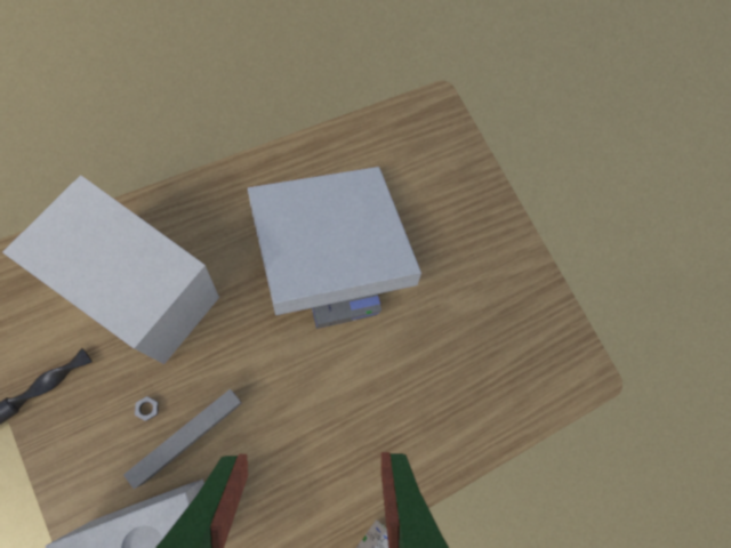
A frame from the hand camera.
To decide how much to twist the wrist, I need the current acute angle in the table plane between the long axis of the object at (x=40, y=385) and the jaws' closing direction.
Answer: 38 degrees
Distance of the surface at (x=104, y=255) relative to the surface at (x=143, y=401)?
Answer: 0.105 metres
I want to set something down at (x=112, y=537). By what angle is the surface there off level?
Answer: 0 degrees
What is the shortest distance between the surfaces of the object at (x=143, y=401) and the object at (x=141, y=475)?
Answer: 0.018 metres
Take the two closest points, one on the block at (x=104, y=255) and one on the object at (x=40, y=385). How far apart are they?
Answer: 0.021 metres
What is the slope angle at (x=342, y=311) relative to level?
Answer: 0 degrees
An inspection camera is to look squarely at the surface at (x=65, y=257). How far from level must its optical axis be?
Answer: 90 degrees
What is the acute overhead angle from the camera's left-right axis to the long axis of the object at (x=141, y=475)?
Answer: 41 degrees
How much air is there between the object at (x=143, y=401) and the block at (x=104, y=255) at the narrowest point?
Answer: 0.022 metres
